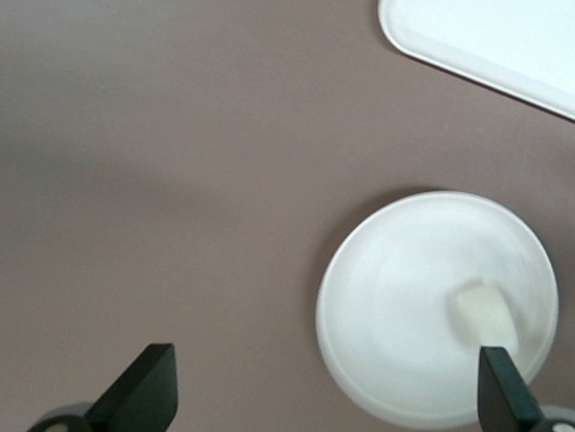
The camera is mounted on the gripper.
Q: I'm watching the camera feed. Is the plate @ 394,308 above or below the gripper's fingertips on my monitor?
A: Above.
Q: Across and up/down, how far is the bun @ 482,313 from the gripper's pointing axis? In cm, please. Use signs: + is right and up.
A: 10.7, -6.2
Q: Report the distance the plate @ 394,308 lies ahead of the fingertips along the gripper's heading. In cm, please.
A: 26.2
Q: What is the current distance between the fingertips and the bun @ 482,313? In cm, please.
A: 26.6
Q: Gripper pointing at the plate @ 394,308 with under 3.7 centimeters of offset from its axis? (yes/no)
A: No.
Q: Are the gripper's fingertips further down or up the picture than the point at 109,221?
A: Down.
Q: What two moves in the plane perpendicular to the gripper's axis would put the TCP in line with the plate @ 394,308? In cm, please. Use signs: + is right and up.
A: 3.9, -6.7
